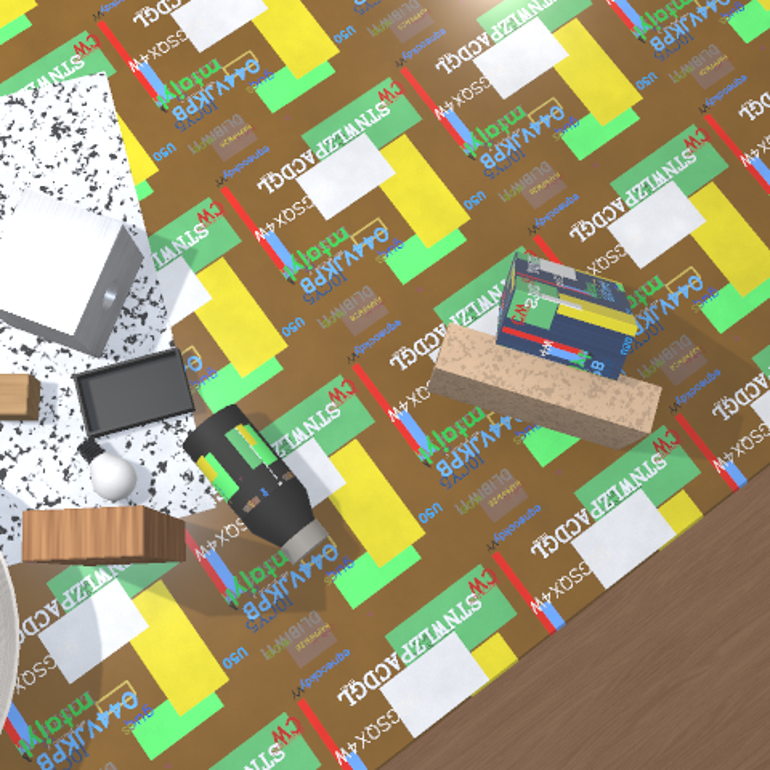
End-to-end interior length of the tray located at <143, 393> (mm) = 68
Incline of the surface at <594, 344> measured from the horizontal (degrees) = 32
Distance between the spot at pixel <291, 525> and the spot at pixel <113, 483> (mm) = 119
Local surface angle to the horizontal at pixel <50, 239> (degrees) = 0
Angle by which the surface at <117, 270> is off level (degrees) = 90
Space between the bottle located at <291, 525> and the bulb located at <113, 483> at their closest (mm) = 35
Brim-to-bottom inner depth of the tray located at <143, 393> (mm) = 11
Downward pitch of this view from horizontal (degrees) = 79
